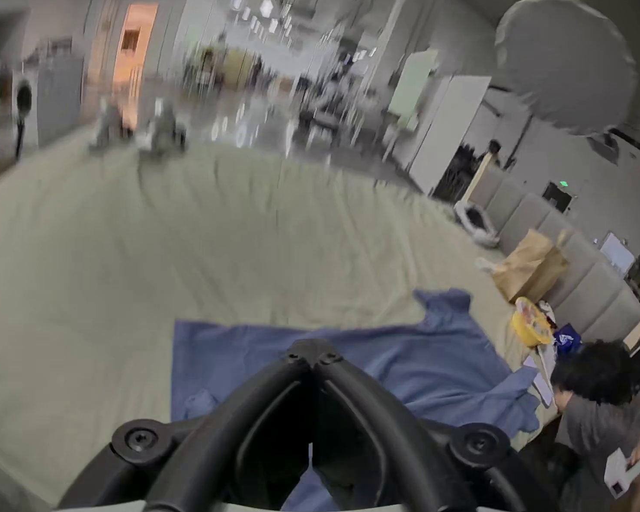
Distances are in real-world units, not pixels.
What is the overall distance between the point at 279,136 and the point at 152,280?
10.676ft

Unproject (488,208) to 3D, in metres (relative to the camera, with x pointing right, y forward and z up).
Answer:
(0.905, 1.107, 0.238)

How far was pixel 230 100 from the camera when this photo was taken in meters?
4.292

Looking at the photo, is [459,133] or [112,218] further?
[459,133]

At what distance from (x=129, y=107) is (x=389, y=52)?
5565 mm

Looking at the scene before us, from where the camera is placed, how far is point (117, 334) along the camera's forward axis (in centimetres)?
23.2

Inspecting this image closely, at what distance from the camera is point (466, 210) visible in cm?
108.9

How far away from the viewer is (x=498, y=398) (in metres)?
0.364

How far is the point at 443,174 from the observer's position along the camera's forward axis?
2.680m

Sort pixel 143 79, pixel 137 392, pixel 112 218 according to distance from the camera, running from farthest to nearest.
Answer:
1. pixel 143 79
2. pixel 112 218
3. pixel 137 392

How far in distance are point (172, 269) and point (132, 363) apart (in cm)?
16.7

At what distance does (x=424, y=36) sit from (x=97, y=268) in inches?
281.78

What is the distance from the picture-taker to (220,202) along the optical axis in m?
0.541

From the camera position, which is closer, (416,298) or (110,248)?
(110,248)

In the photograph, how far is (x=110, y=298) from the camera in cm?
26.1

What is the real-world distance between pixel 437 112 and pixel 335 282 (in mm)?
3741

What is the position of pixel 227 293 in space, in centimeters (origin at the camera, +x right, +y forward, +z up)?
(-14.1, 35.8, -5.9)

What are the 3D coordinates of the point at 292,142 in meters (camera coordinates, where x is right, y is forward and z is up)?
(-0.369, 3.032, 1.506)

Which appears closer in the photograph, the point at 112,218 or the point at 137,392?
the point at 137,392

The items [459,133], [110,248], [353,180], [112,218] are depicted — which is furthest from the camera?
[459,133]

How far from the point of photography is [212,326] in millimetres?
306

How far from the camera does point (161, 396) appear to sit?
20.9cm

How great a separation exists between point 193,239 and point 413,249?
1.940 ft
